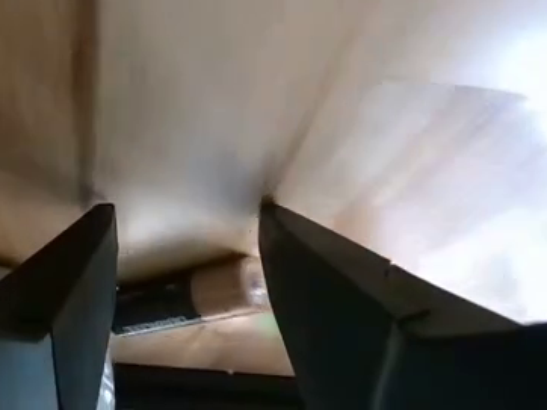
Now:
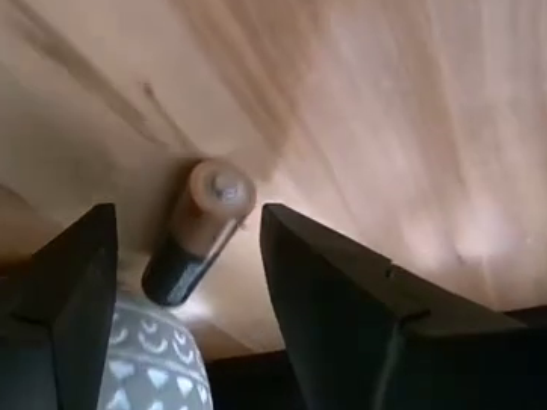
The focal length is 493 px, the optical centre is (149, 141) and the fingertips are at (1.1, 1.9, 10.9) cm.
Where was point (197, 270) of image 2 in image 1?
[180, 325]
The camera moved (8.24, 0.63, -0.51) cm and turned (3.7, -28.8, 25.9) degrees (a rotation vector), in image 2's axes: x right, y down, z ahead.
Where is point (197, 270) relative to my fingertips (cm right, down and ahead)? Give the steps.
Match in image 1: (180, 325)
Lens distortion: small
Without the rotation = (180, 325) rotated by (-3.7, 28.8, -25.9) degrees = (575, 304)
Disparity in x = 575 − 197 = 378 px
Pixels from centre = 575 − 149 = 426 px
Depth = (focal length × move right − pixels from centre × move ahead) / disparity = (493 × 8.24 − 426 × (-0.51)) / 378 = (4062.32 − (-217.26)) / 378 = 4279.58 / 378 = 11.3 cm
Right of the camera = (x − centre x) × depth / focal length = (197 − 149) × 11.3 / 493 = 1.1 cm
Down from the camera = (y − centre y) × depth / focal length = (270 − 141) × 11.3 / 493 = 3.0 cm
From the fingertips = (right, down, depth) − fingertips = (1.1, 3.0, 11.3) − (1.1, 1.9, 10.9) = (0.0, 1.1, 0.4) cm
Between the fingers? maybe
